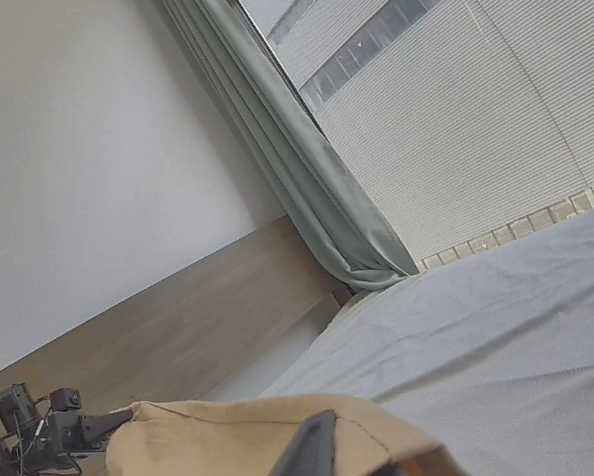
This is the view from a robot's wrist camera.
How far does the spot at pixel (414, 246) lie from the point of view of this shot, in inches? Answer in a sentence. The camera is separated from the spot at pixel (414, 246) by 54.9 inches.
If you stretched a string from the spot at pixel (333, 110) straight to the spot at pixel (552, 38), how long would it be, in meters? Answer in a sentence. Going straight from the spot at pixel (333, 110) to the spot at pixel (552, 38) covers 0.885 meters.
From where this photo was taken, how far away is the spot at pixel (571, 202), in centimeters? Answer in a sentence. Looking through the camera, the spot at pixel (571, 202) is about 94.7 centimeters away.
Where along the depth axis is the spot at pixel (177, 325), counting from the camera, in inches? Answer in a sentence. The distance between the lens and the spot at pixel (177, 325) is 43.3 inches.
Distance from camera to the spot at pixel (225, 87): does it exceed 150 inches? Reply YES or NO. NO
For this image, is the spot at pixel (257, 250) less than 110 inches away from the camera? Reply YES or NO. YES
